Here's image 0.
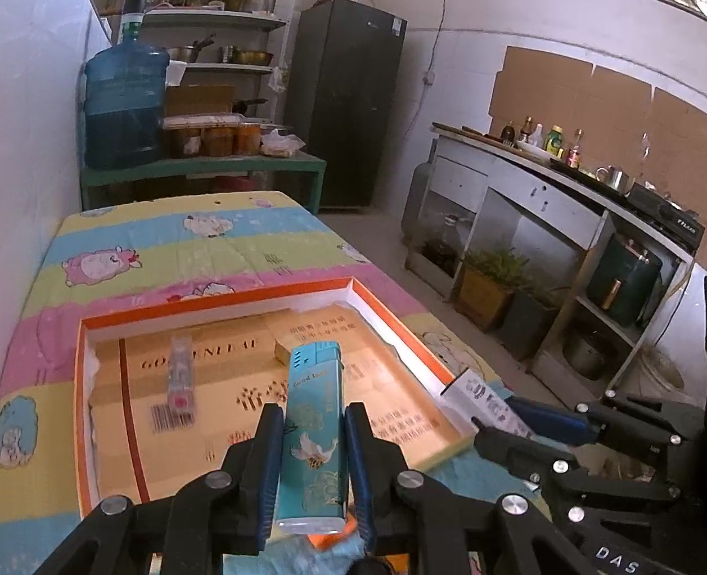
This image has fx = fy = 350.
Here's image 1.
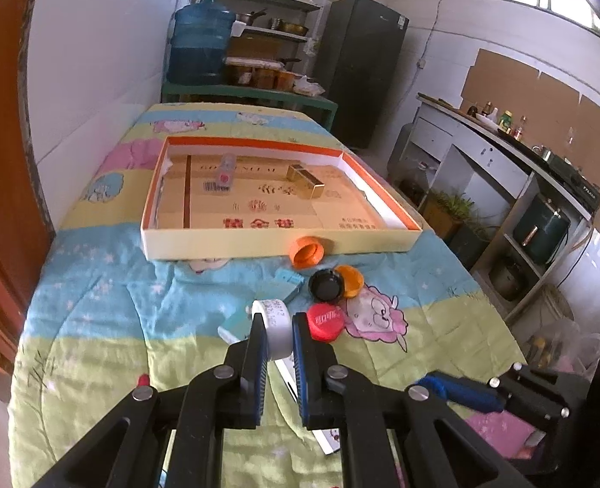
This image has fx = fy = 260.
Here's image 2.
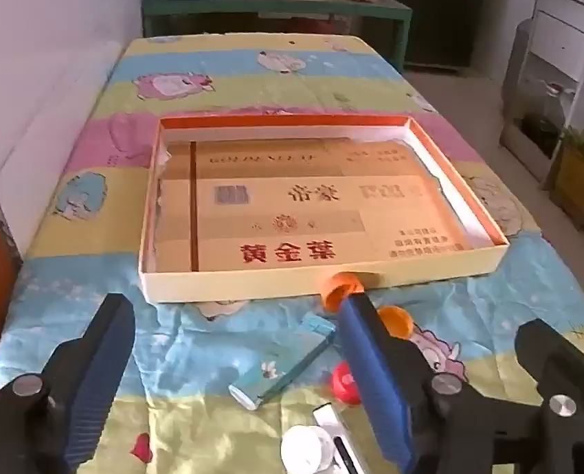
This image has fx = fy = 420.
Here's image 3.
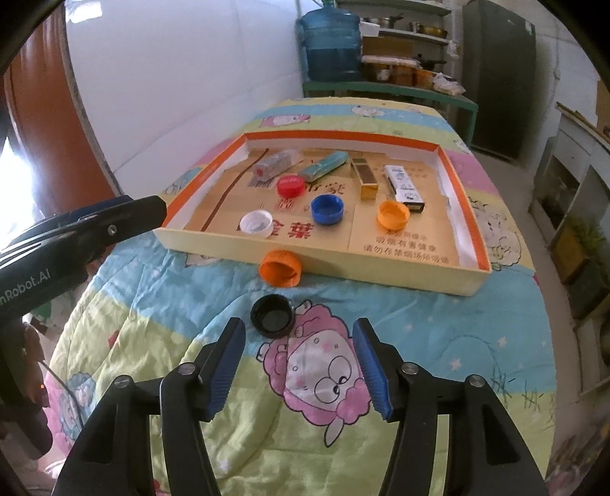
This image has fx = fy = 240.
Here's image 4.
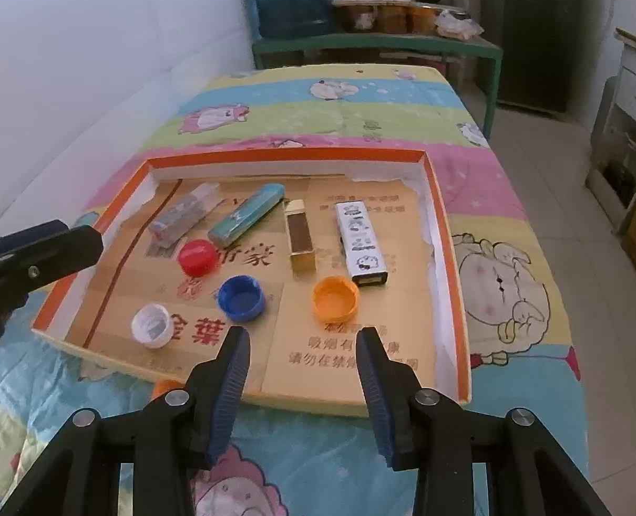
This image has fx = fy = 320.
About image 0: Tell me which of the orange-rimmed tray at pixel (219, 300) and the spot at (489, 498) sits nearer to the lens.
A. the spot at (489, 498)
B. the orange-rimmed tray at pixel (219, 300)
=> A
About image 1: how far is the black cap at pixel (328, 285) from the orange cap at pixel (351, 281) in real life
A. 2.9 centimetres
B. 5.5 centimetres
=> A
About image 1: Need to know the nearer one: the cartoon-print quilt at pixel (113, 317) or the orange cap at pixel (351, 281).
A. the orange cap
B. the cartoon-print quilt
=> B
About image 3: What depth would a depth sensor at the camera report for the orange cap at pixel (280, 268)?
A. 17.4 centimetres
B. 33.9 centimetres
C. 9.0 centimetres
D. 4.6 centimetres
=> A
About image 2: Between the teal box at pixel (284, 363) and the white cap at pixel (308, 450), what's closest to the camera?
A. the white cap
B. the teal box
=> A
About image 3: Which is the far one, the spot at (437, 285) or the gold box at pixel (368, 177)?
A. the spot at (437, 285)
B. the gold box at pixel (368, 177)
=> B
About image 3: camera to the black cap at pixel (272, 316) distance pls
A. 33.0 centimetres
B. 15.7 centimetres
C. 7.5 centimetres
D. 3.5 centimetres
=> B
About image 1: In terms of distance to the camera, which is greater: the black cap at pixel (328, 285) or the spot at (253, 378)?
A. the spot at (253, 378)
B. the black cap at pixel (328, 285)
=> B
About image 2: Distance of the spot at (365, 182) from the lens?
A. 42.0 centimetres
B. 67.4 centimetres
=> A
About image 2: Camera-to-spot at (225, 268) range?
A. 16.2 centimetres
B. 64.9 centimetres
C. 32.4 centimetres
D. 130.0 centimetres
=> C
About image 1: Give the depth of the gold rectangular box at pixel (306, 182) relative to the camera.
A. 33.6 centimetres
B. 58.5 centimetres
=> A
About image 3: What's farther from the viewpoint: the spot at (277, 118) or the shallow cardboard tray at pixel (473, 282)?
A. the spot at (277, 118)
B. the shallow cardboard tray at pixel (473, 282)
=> A
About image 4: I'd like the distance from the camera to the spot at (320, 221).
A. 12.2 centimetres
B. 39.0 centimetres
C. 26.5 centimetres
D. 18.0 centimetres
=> C
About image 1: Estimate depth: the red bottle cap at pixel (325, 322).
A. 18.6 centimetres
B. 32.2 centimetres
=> A
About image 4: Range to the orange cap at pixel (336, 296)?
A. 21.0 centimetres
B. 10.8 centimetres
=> A
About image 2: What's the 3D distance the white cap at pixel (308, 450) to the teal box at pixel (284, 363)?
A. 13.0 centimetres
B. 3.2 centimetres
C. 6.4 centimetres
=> C
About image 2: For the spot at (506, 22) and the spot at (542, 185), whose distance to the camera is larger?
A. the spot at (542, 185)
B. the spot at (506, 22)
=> B
